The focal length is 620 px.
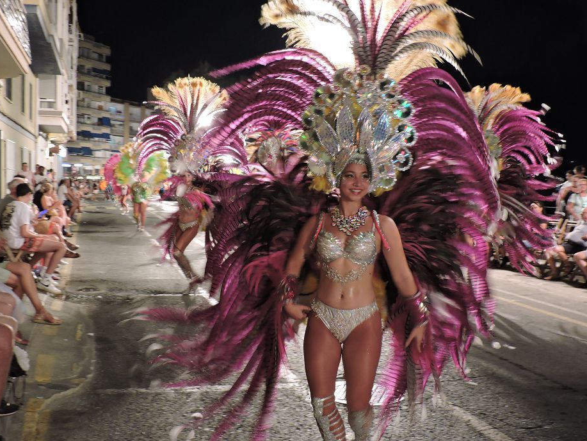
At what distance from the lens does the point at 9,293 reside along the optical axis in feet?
16.0

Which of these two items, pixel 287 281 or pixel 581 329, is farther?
pixel 581 329

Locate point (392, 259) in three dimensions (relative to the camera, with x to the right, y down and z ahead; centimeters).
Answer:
(52, 21, 326)

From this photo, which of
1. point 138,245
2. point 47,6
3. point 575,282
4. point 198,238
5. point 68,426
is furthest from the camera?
point 47,6

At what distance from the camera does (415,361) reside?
3.49m

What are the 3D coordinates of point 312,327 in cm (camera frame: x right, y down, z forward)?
(10, 57, 330)

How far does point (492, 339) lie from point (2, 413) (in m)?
4.86

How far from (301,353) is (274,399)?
2498mm

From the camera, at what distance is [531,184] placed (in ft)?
25.0

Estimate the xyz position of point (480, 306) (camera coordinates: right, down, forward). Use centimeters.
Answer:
(111, 51, 373)

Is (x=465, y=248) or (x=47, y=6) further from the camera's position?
(x=47, y=6)

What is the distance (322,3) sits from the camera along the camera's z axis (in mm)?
3673

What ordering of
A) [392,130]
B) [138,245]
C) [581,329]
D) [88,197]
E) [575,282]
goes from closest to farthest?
[392,130] < [581,329] < [575,282] < [138,245] < [88,197]

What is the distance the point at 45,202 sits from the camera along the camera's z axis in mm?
10777

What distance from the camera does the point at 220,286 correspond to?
377 cm

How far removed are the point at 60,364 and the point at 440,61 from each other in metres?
3.95

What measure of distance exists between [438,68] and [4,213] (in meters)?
6.12

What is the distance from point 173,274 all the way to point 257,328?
24.6 ft

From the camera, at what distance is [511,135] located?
24.9ft

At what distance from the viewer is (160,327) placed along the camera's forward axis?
6.87 m

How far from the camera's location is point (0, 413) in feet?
13.0

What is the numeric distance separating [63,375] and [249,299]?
2239mm
